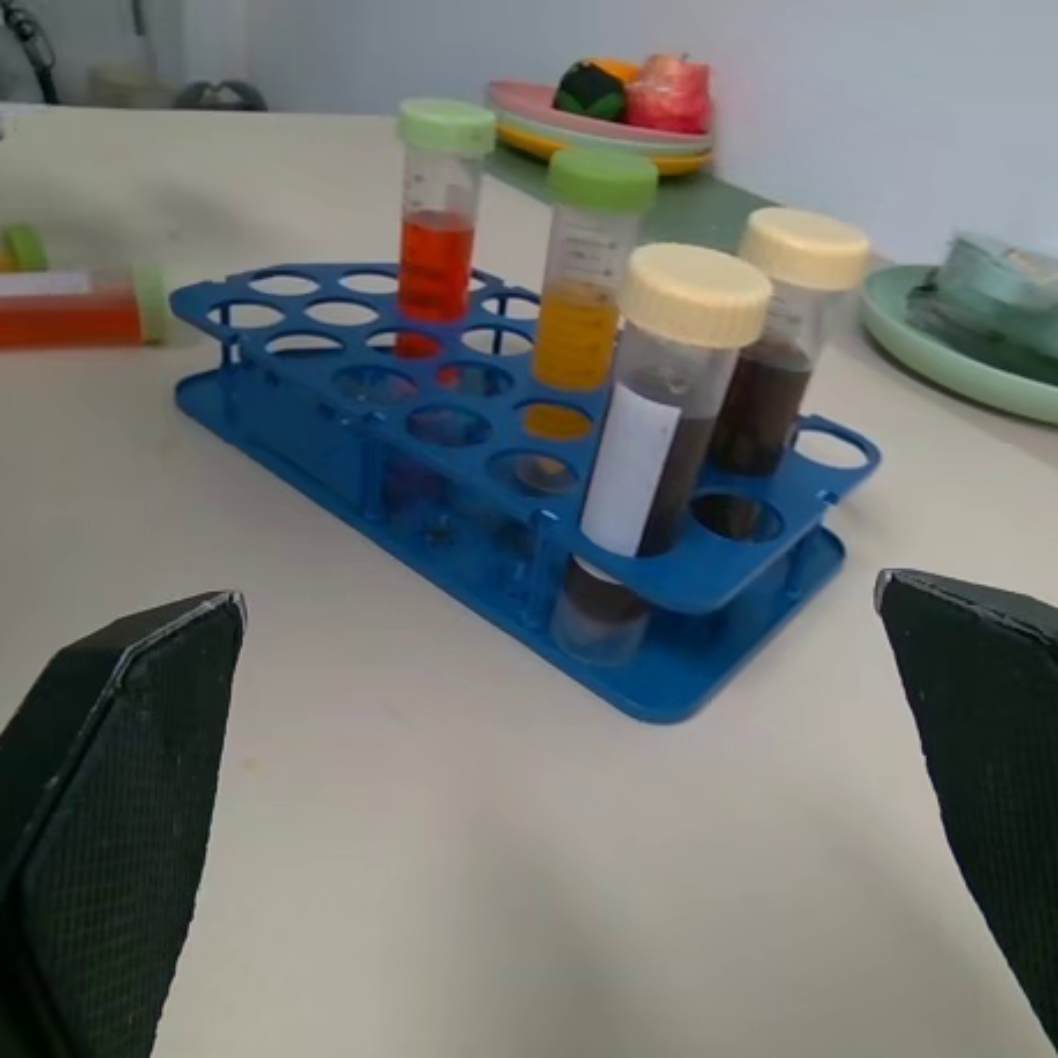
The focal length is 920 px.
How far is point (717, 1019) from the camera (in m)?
0.188
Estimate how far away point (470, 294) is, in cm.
37.0
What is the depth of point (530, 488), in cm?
26.2
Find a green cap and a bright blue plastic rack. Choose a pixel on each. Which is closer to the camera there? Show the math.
Green cap: at (430, 125), depth ≈ 30.9 cm
Bright blue plastic rack: at (414, 449), depth ≈ 27.1 cm
Compare the depths: 27.1 < 30.9
Closer to the camera: bright blue plastic rack
